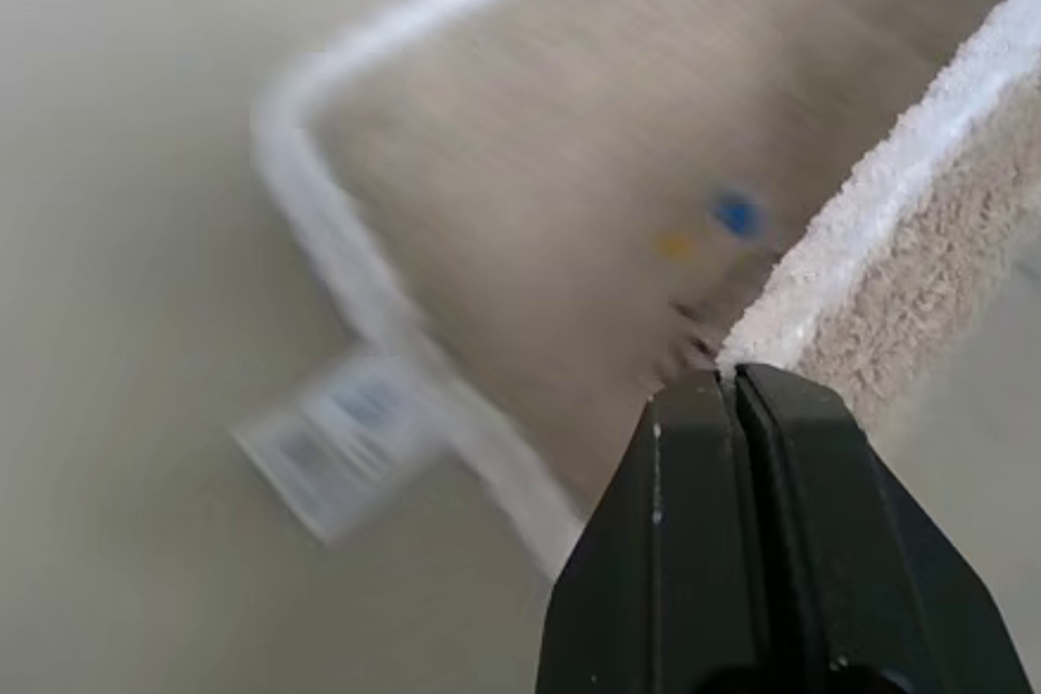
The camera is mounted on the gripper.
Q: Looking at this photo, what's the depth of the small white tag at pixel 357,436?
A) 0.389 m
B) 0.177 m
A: B)
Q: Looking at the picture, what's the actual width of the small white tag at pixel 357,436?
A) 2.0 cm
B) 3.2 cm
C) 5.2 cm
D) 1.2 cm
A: B)
